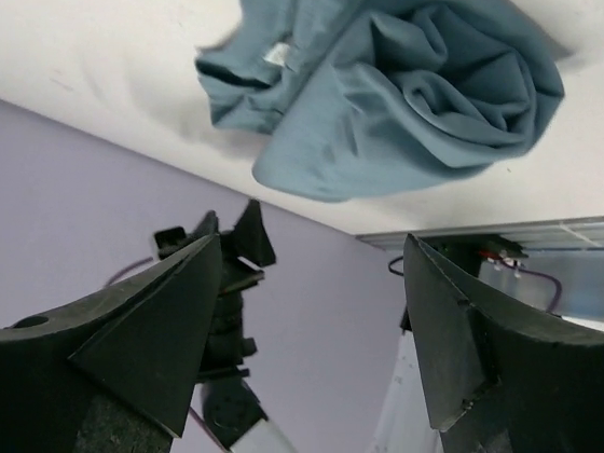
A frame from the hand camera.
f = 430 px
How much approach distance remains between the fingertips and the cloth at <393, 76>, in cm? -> 8.6
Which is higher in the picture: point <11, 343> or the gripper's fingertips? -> The gripper's fingertips
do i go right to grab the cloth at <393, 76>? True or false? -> True
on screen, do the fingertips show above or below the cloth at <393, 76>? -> Below
